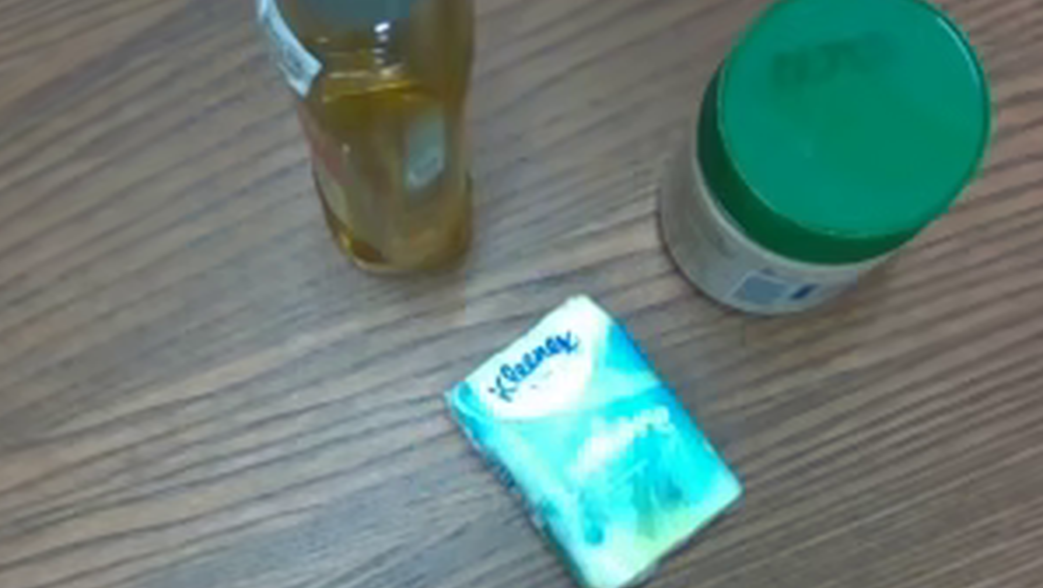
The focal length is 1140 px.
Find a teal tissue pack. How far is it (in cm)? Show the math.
Location: (575, 421)
Edge pixels: (515, 343), (673, 549)
Apparent span = sqrt((673 - 515)**2 + (549 - 343)**2) = 260 px
True span ~ 7.3 cm
Depth = focal length * true span / apparent span = 1140 * 7.3 / 260 = 32.0 cm
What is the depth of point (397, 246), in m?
0.327
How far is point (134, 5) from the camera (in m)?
0.372
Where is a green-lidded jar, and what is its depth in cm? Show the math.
Location: (834, 152)
Edge pixels: (728, 58), (909, 238)
Apparent span = sqrt((909 - 728)**2 + (238 - 58)**2) = 255 px
True span ~ 6.1 cm
Depth = focal length * true span / apparent span = 1140 * 6.1 / 255 = 27.3 cm
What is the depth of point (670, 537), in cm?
31.8
